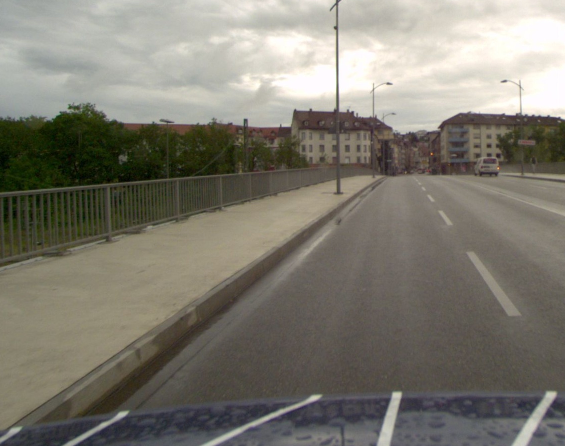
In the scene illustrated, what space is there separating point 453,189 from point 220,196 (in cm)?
1266

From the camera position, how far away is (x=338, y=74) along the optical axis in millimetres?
18402

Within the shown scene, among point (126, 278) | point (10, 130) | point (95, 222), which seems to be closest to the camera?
point (126, 278)

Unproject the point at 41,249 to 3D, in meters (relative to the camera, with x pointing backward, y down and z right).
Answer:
(-7.64, 0.31, -3.24)

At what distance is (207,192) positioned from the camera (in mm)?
12701

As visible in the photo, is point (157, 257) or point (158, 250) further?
point (158, 250)

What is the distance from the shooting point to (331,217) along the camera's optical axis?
41.6 feet

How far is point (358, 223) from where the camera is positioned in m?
12.1

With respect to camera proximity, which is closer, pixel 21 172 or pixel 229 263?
pixel 229 263

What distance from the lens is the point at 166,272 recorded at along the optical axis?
703 cm

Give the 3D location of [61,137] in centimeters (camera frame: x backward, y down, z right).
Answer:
(-8905, -1509, -3611)

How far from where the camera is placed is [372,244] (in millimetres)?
8982

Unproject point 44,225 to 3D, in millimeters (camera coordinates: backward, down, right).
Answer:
(-7643, -28, -3216)

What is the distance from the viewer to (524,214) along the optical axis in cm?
1150

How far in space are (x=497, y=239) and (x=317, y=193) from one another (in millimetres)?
12054

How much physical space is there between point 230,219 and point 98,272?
5333mm

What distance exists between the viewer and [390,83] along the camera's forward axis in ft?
128

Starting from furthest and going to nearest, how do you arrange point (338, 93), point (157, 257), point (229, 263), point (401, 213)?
point (338, 93), point (401, 213), point (157, 257), point (229, 263)

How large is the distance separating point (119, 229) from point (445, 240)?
19.8ft

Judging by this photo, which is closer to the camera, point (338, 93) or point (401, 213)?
point (401, 213)

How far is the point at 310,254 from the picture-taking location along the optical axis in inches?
334

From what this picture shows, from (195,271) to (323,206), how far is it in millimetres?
8303

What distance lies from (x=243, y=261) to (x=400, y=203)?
9.53 meters
